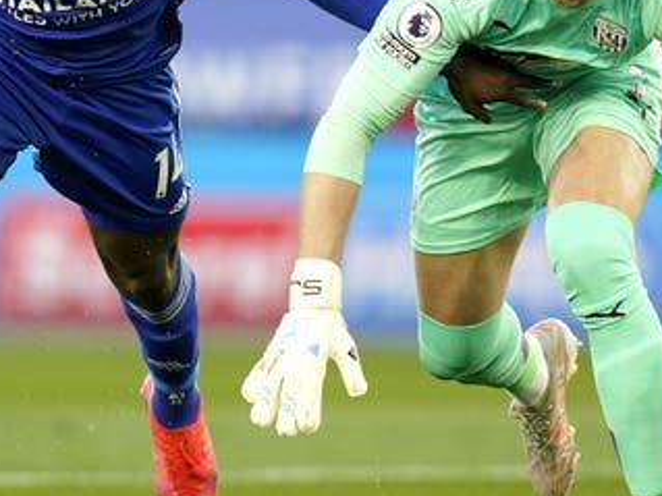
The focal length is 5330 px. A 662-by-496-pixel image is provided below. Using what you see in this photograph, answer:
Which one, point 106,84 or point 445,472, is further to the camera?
point 445,472

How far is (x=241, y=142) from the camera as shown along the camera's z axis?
3811 cm

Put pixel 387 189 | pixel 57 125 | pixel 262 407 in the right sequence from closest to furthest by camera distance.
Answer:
pixel 262 407, pixel 57 125, pixel 387 189

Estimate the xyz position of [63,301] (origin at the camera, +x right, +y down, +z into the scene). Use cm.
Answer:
(-189, 38, 3757)

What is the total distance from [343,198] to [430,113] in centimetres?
309

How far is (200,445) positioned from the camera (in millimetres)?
17710

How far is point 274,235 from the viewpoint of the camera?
37535 mm

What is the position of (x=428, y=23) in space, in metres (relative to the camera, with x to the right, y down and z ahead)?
(0.25, -0.57, 13.59)

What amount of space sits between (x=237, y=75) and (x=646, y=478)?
34782 millimetres

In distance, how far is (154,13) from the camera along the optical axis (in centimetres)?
1592

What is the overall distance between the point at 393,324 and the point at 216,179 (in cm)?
164

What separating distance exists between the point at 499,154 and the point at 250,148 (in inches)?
880

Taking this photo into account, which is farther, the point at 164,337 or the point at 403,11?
the point at 164,337

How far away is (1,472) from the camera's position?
21.9 m

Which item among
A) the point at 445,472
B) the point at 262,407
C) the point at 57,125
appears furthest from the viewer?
the point at 445,472

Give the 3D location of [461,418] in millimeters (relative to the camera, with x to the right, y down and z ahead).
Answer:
(675, 879, 27569)

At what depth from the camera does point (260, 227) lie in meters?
37.6

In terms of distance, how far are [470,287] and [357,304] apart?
20.8 m

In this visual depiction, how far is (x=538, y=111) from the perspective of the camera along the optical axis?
15067mm

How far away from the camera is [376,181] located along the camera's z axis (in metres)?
37.4

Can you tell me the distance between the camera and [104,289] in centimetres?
3705

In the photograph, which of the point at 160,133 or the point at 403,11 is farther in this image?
the point at 160,133

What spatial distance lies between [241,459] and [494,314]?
274 inches
